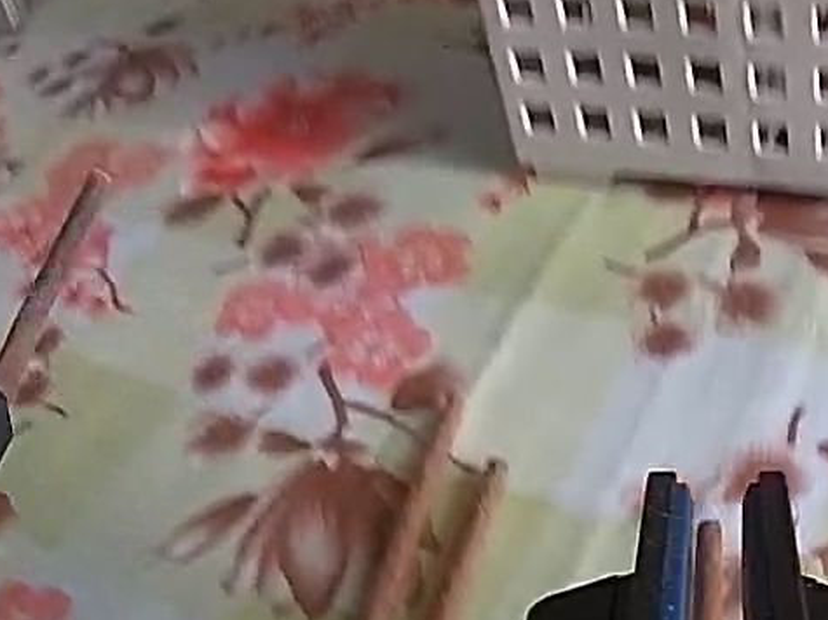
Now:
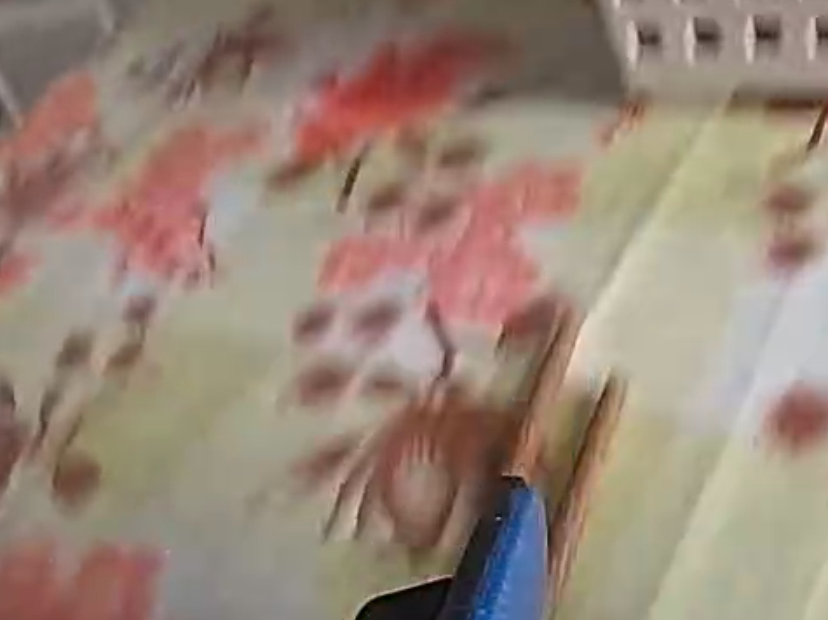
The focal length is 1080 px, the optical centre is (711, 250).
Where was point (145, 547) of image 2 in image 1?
[55, 586]
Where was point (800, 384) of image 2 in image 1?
[665, 476]
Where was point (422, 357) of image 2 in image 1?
[316, 417]
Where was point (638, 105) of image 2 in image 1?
[526, 175]
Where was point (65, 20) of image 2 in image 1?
out of view
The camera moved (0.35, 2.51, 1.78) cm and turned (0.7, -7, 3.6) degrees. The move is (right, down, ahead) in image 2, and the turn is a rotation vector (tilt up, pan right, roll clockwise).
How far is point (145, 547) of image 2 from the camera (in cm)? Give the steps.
Same point in image 1: (55, 586)
Lens distortion: too large to triangulate
Depth by eye ≈ 21.4 cm
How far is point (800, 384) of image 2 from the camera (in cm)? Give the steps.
Same point in image 1: (665, 476)
Lens distortion: small
Corrected for the turn = (665, 476) rotated by (-0.7, 7, -3.6) degrees = (812, 489)
Shift in y = 489 − 384 = 105 px
Pixels from centre = 489 − 250 = 239 px
Depth = (focal length × move down − pixels from centre × move ahead) ÷ shift = (1080 × 2.51 − 239 × 1.78) ÷ 105 = (2710.8 − 425.42) ÷ 105 = 2285.38 ÷ 105 = 21.8 cm
